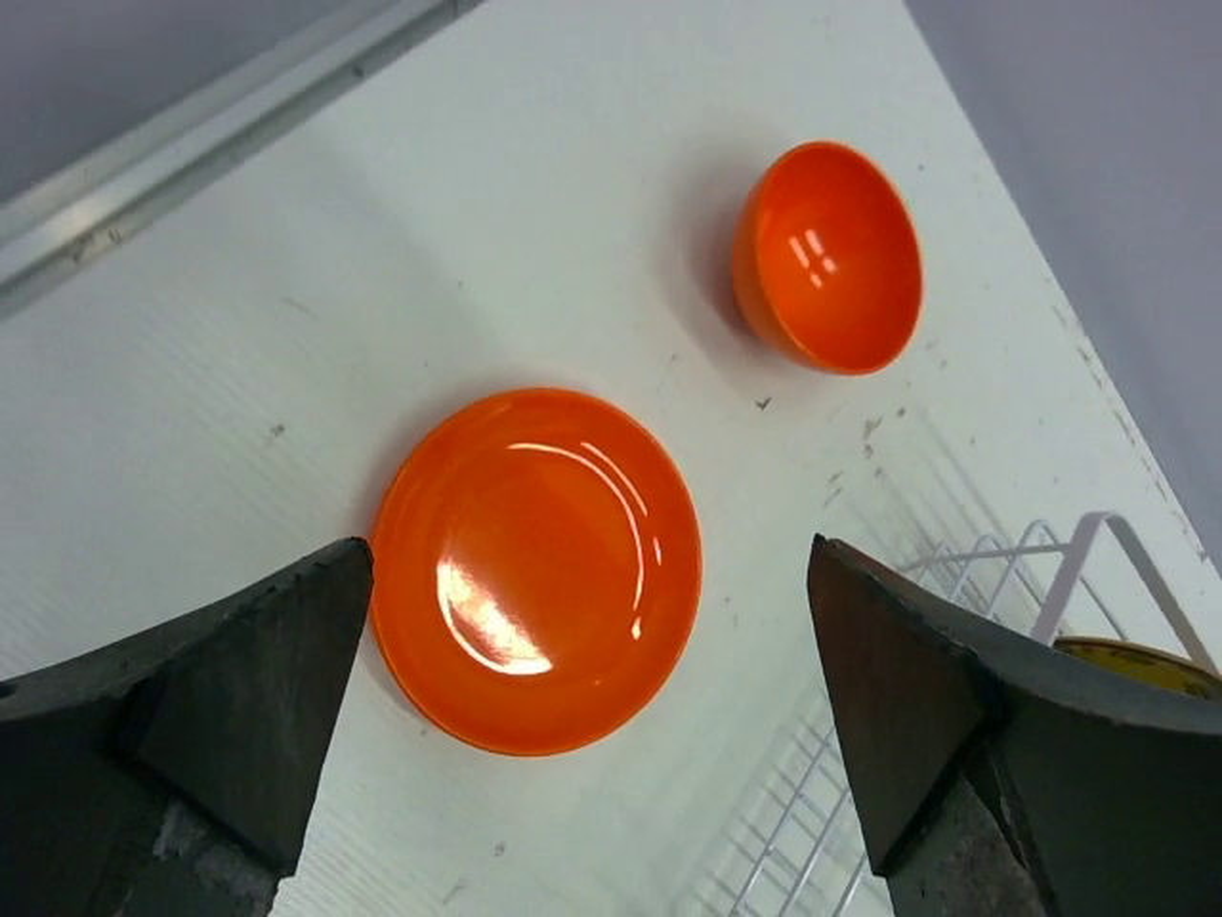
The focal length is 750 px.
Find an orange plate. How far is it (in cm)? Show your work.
Position in the image: (537, 535)
Edge pixels: (536, 390), (536, 753)
Apparent size = 753 - 390 = 363 px
Physical size ~ 15.1 cm
Distance from the camera = focal length * physical size / apparent size = 750 * 15.1 / 363 = 31.2 cm
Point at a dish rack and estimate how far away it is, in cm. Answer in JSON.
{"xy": [799, 854], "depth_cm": 39.1}
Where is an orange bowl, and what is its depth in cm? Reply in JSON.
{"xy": [825, 239], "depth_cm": 38.7}
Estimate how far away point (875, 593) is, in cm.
11.4
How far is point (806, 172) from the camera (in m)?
0.358
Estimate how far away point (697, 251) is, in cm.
38.2
